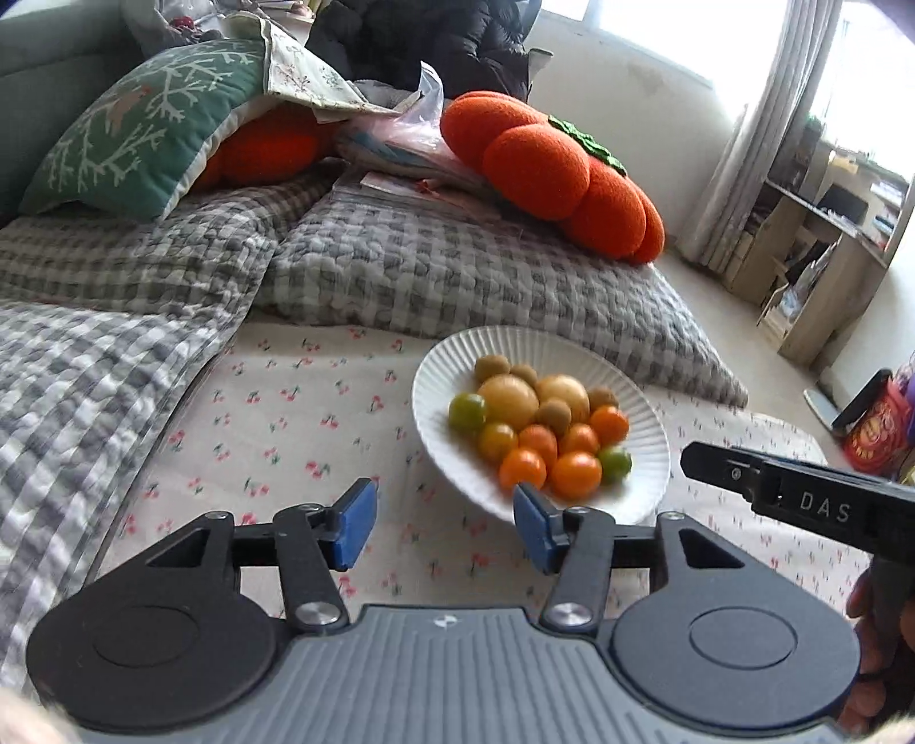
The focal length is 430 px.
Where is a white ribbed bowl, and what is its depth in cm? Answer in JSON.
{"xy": [446, 370], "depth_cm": 33.8}
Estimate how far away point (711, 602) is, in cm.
5.5
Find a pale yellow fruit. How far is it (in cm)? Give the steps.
Location: (513, 404)
Edges: (477, 391), (536, 410)
Apparent size = √((536 - 477)² + (410 - 391)²) = 62 px
Physical size ≈ 4.7 cm
Distance = focal length × physical size / apparent size = 430 × 4.7 / 62 = 32.6 cm
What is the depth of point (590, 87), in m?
1.673
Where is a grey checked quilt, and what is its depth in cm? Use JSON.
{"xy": [112, 313], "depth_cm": 29.2}
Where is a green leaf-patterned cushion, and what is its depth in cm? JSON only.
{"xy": [138, 148], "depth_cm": 30.5}
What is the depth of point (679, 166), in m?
1.840
